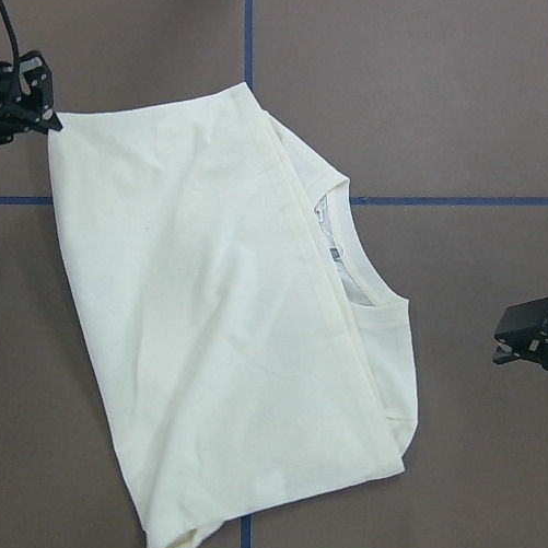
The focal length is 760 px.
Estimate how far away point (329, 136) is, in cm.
93.2
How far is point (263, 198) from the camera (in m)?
0.898
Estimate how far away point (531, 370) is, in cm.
83.1
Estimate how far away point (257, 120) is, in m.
0.921
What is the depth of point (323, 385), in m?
0.816
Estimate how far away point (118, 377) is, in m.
0.792
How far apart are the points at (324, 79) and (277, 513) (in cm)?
53.2
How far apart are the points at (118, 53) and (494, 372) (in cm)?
60.3
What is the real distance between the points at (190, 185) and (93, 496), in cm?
36.4
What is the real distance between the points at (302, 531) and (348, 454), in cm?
8.9
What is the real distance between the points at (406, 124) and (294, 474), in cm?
44.6
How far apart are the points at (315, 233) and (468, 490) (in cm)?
32.3
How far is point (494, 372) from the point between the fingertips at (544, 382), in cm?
18.7
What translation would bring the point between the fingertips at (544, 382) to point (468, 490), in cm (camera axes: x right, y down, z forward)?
-2.5, 12.8, 14.4
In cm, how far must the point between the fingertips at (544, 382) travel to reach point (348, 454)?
22.7
